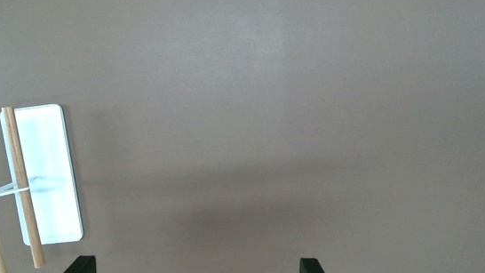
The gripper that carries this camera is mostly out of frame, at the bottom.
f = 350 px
Looking at the gripper, is the rack near (24, 184) off to its left or its right?
Left.
Along the approach direction, how far is the rack near (24, 184) past the fingertips?
33.1 centimeters.
